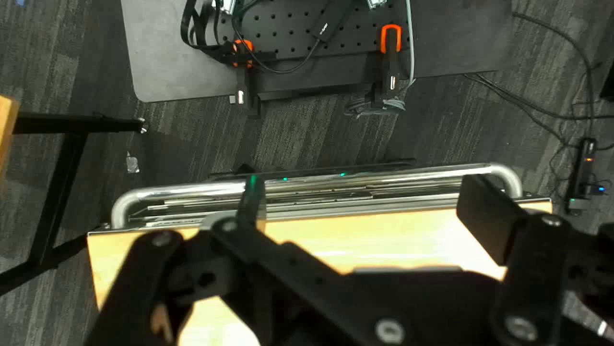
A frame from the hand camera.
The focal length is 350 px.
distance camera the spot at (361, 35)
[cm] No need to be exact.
52

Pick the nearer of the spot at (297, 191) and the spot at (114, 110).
spot at (297, 191)

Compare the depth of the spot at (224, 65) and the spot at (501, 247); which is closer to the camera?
spot at (501, 247)

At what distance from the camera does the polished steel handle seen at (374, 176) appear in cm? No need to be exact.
56

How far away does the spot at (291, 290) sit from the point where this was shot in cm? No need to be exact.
8

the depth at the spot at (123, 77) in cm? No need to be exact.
133

